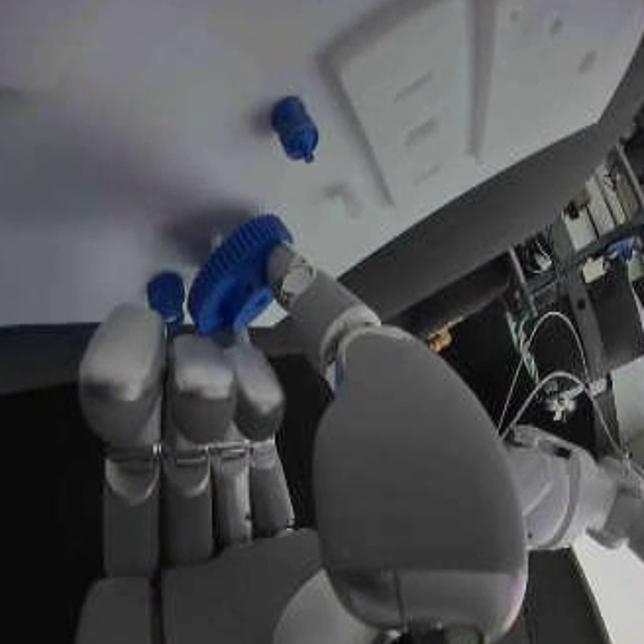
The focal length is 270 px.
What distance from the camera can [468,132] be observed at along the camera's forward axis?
0.13 metres

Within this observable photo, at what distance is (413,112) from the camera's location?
0.351 feet

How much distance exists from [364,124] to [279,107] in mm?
37

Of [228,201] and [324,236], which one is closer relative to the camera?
[228,201]

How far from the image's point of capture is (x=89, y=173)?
0.06 metres

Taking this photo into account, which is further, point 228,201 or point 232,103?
point 228,201

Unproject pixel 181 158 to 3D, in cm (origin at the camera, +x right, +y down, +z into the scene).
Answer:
(-4.9, -5.0, 8.3)

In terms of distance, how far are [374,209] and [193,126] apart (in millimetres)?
129

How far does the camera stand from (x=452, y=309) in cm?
128.8

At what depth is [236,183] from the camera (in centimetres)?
10.8

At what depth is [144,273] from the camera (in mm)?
120

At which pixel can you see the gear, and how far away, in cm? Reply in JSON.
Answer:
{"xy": [238, 273], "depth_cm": 11.4}

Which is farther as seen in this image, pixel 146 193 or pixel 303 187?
pixel 303 187

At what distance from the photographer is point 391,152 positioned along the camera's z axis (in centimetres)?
12.5

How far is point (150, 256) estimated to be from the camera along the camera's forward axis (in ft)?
0.37

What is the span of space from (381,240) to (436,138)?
0.10 metres

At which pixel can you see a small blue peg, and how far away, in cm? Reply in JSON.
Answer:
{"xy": [293, 128], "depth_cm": 8.4}

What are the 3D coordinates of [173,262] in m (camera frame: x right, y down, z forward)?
(-0.078, -0.028, 0.127)

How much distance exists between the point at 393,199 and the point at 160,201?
0.13 m
